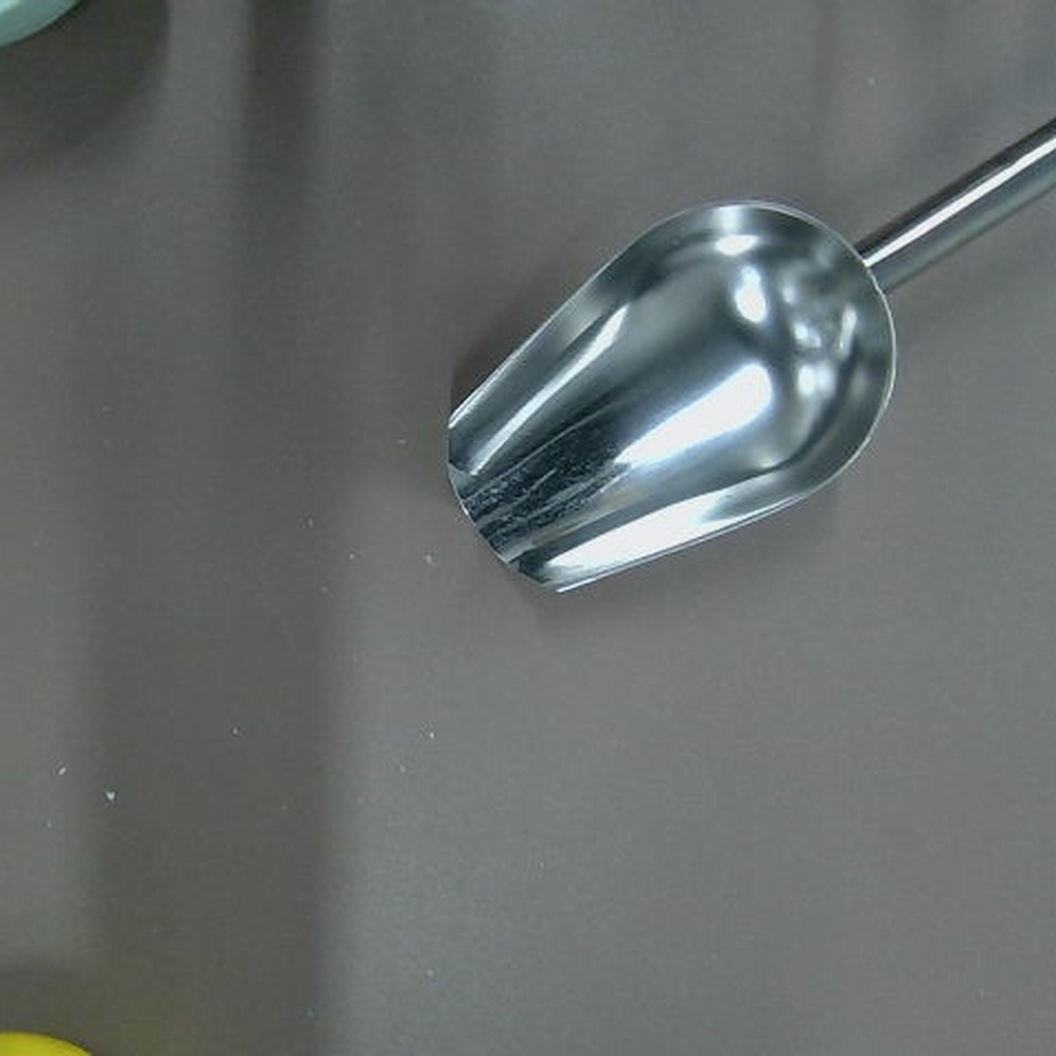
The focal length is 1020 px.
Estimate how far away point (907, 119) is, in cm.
34.9
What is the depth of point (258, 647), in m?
0.362
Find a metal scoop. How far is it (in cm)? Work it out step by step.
Location: (707, 383)
Endpoints: (725, 205), (889, 392)
Size in pixels = √((889 - 725)² + (392 - 205)²) = 249 px
Actual size ≈ 7.6 cm
Depth = focal length · actual size / size in pixels = 1020 · 7.6 / 249 = 31.1 cm
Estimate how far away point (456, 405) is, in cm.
35.7
